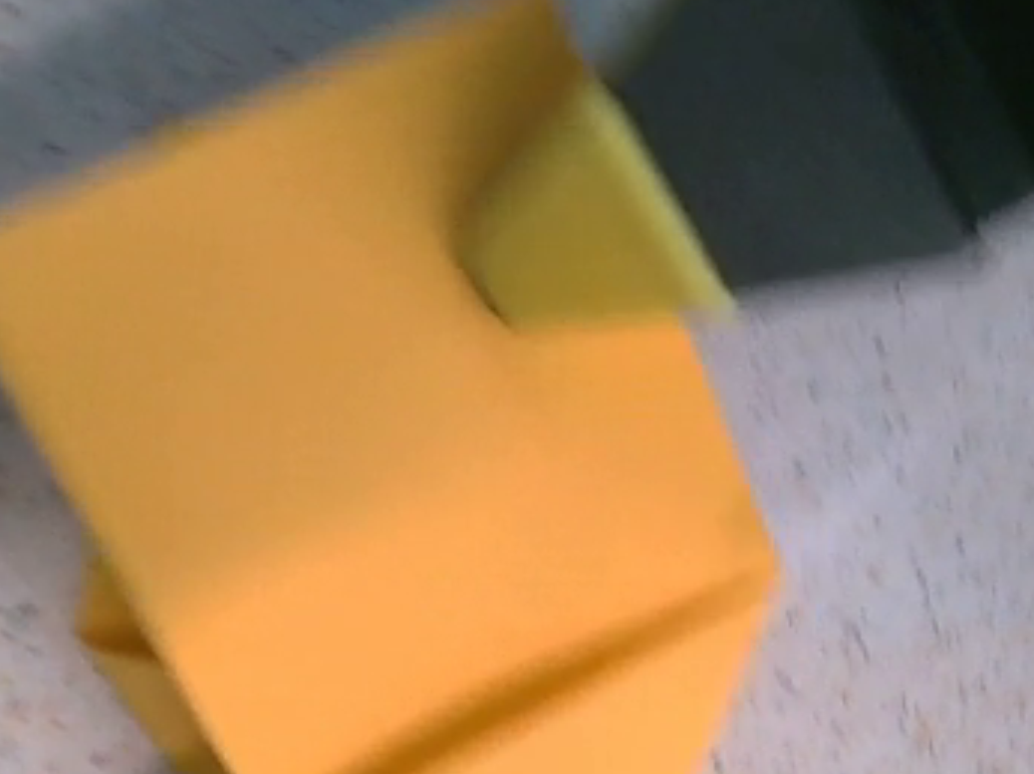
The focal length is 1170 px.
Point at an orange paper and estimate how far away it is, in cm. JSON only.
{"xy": [434, 581], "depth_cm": 18.5}
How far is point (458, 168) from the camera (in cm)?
17.8
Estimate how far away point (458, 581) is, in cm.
18.6
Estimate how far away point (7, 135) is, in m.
0.211
